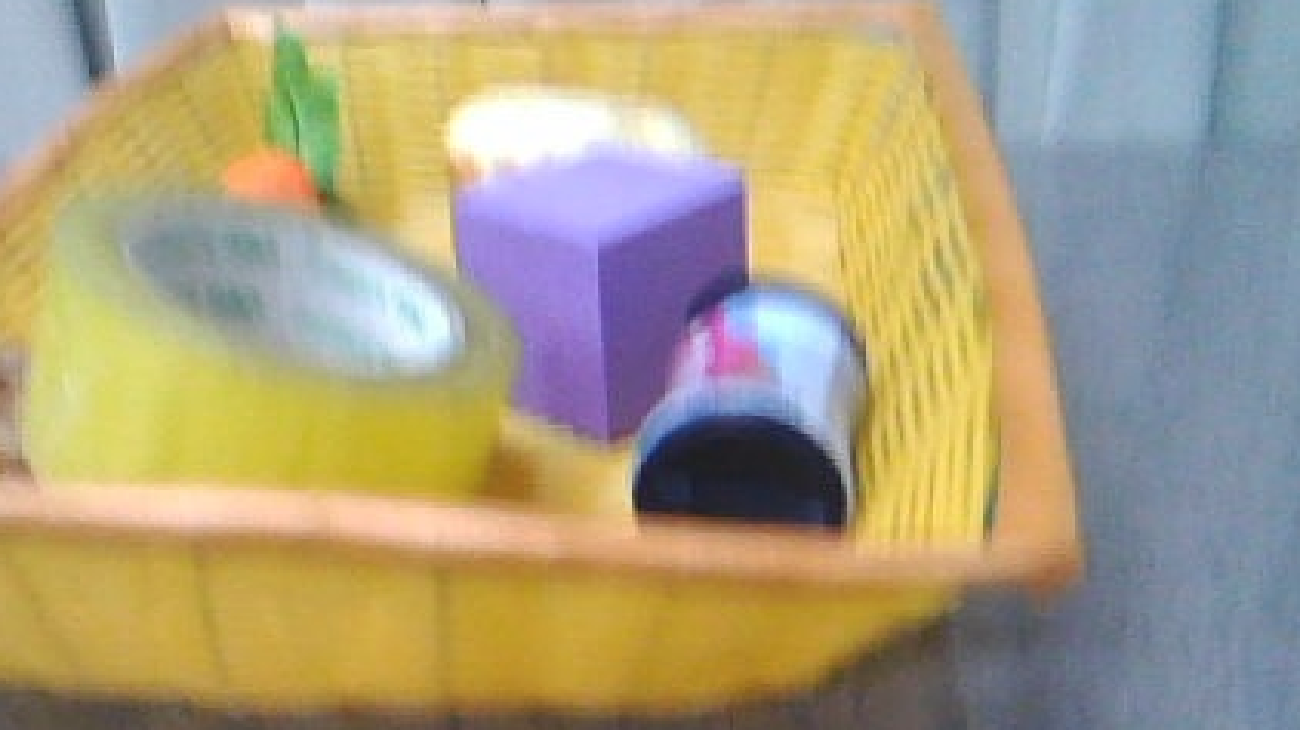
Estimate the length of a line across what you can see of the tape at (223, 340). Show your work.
Physical span ≈ 10.9 cm
Opposite edges: (35, 335), (515, 352)
Span in pixels = √((515 - 35)² + (352 - 335)²) = 480 px
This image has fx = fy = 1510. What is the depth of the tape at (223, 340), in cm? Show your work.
Depth = focal length × physical span / span in pixels = 1510 × 10.9 / 480 = 34.3 cm
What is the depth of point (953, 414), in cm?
31.9
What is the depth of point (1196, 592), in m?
0.35
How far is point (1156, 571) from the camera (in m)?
0.36
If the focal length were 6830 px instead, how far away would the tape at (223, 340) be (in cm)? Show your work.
Depth = focal length × physical span / span in pixels = 6830 × 10.9 / 480 = 155.1 cm
